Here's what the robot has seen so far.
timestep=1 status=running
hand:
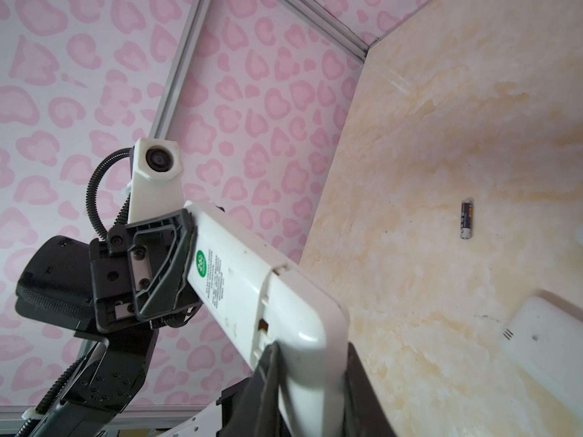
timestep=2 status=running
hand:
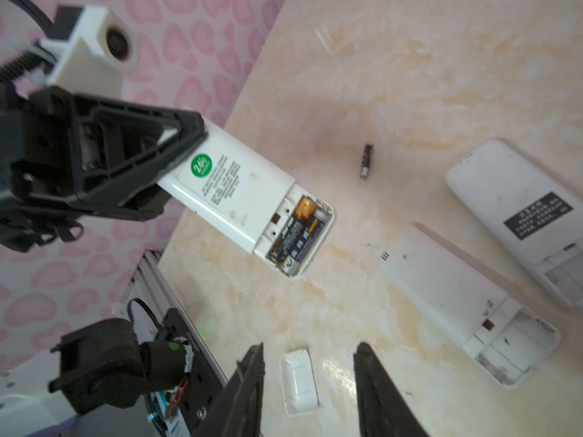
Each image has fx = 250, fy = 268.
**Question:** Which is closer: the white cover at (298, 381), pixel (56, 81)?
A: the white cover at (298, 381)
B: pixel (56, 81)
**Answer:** B: pixel (56, 81)

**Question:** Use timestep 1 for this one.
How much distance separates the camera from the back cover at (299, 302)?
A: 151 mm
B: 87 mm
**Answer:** B: 87 mm

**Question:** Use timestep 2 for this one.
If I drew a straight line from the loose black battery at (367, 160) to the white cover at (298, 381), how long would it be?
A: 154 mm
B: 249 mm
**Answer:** B: 249 mm

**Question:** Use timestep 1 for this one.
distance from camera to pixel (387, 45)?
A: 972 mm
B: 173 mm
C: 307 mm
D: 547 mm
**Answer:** D: 547 mm

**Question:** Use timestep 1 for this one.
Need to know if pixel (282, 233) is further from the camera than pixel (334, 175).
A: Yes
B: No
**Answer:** A: Yes

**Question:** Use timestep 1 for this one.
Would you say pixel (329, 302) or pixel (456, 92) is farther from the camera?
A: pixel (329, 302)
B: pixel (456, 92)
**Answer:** B: pixel (456, 92)

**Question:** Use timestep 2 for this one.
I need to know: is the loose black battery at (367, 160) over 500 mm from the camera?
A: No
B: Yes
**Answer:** A: No

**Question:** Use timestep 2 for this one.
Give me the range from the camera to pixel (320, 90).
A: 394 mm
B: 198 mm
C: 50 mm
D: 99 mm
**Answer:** A: 394 mm

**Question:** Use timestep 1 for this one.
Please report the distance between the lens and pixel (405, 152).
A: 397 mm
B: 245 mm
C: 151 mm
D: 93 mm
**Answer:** A: 397 mm

